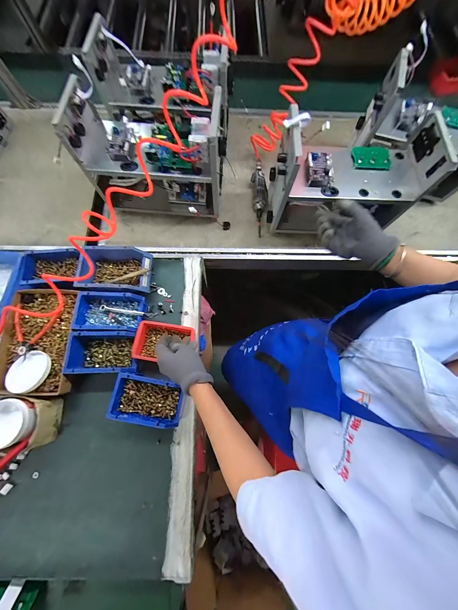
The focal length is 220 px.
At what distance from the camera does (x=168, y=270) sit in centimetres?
66.3

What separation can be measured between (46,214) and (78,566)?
946 millimetres

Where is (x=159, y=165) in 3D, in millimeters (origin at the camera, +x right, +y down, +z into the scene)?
(-181, -365, 567)

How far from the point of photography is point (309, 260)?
2.351 ft

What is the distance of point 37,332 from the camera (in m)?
0.563

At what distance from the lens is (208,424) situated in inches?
14.04

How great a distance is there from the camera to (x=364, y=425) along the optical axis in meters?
0.198

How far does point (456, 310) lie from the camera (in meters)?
0.195

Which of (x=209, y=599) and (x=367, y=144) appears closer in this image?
(x=367, y=144)

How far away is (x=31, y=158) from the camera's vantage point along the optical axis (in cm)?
79.0

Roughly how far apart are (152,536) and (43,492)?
0.892 feet

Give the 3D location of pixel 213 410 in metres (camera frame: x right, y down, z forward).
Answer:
(-0.026, 0.176, 0.363)

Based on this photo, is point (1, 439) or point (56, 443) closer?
point (1, 439)

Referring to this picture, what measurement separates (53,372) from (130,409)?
21.8 cm

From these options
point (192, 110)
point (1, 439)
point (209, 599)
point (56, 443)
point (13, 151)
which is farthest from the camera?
point (209, 599)

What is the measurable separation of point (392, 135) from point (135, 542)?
1246 mm

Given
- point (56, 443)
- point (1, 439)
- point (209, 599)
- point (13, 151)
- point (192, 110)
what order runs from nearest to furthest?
point (1, 439)
point (56, 443)
point (192, 110)
point (13, 151)
point (209, 599)

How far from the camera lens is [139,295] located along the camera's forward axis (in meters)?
0.602

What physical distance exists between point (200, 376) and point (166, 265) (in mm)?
407

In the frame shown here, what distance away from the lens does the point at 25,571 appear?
18.13 inches

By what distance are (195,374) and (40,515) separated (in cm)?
52.6

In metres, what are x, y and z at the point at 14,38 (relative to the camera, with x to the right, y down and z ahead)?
(-1.181, -1.469, 1.199)

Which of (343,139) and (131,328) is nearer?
(131,328)
